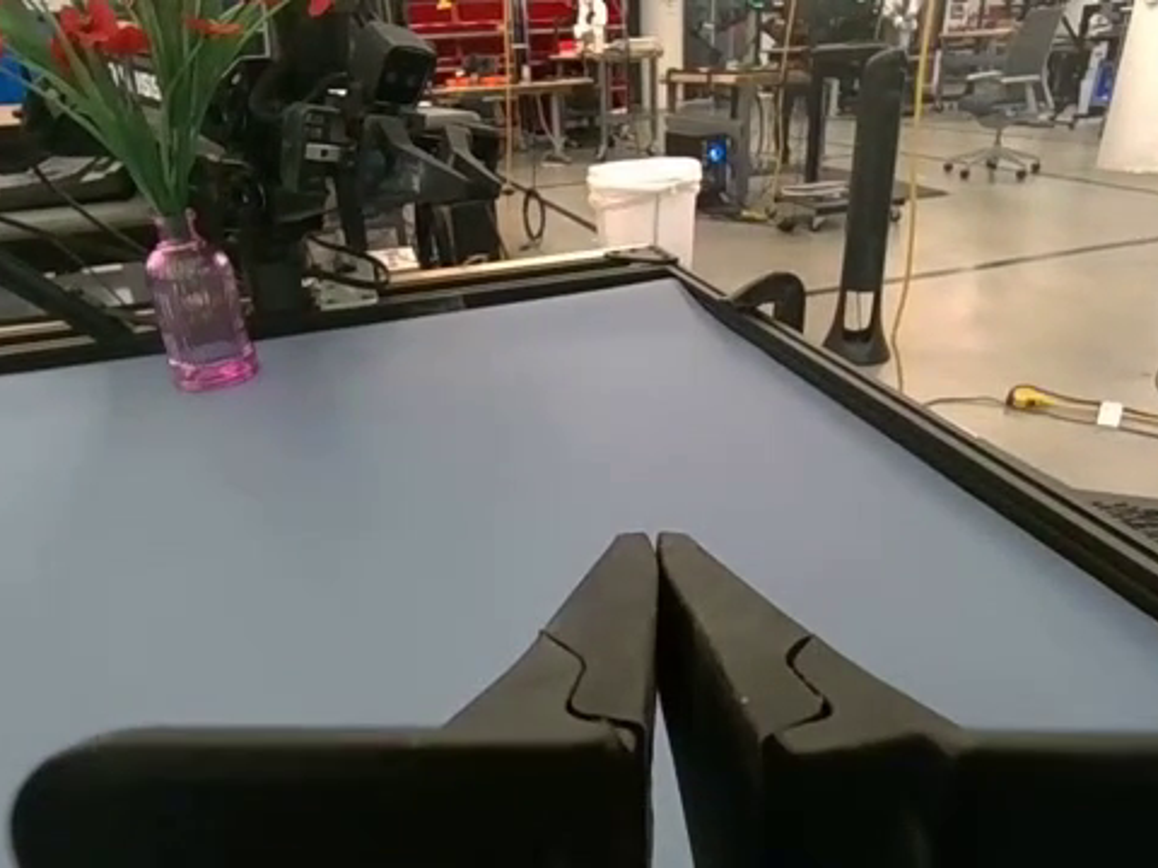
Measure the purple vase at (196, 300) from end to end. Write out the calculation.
Actual size ≈ 12.3 cm
Edges: (174, 218), (219, 386)
Size in the image = √((219 - 174)² + (386 - 218)²) = 174 px
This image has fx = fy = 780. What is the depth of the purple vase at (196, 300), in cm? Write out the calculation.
Distance = focal length × actual size / size in the image = 780 × 12.3 / 174 = 55.1 cm
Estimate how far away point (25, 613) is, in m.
0.357
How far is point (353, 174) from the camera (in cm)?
54.9
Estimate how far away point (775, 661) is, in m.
0.069
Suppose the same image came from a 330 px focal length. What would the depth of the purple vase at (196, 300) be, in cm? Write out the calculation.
Distance = focal length × actual size / size in the image = 330 × 12.3 / 174 = 23.3 cm
